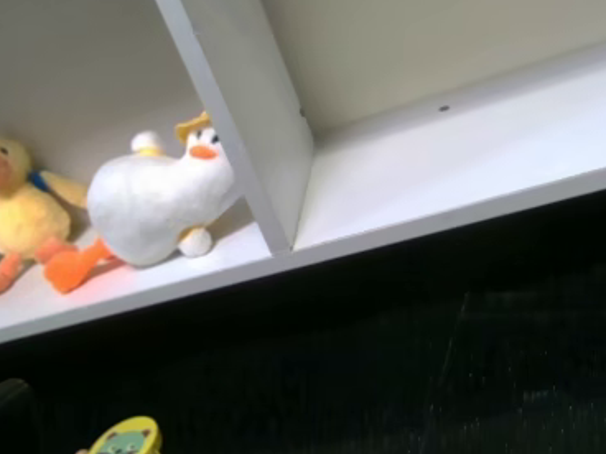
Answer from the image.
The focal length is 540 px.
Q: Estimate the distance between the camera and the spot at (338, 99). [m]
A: 0.474 m
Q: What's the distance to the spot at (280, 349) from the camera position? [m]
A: 0.388 m
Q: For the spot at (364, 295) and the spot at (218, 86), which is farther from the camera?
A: The spot at (364, 295)
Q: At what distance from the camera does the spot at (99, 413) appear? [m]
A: 0.406 m
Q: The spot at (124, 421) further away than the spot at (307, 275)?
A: No
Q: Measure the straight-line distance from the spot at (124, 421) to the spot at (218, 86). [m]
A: 0.238 m
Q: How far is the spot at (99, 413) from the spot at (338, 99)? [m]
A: 0.322 m
